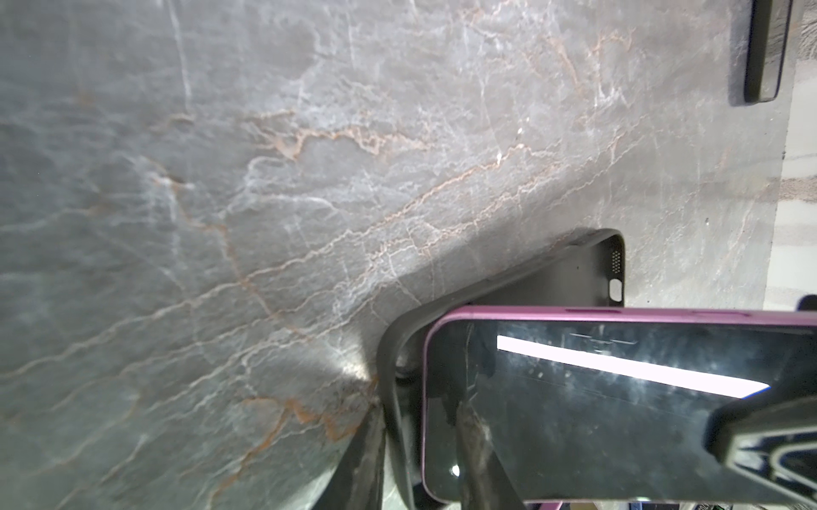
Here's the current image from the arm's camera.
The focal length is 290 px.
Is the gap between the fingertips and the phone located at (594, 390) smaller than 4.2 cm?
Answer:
nope
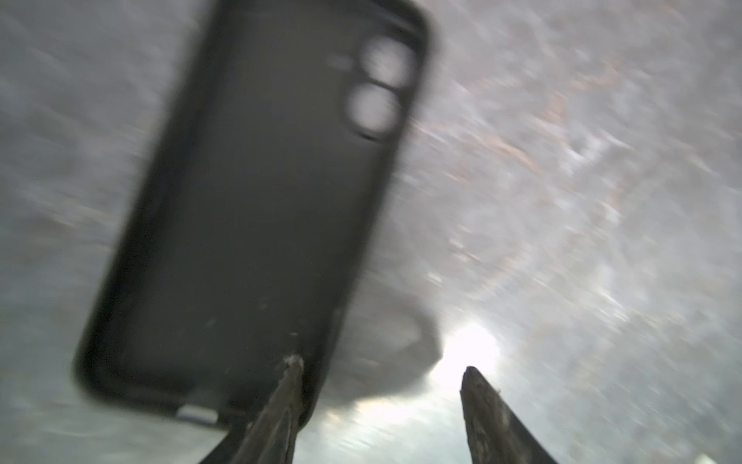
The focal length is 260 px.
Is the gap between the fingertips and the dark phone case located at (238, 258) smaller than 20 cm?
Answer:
yep
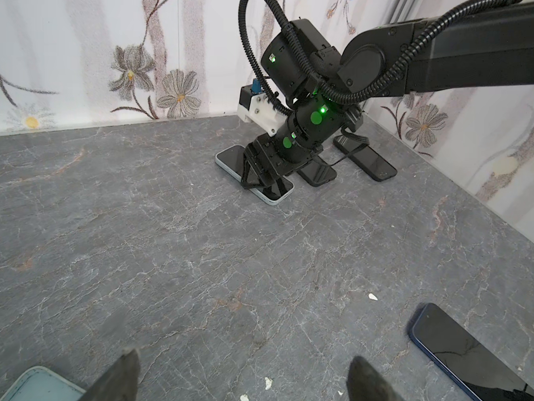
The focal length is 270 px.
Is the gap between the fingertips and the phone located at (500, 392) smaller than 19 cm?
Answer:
nope
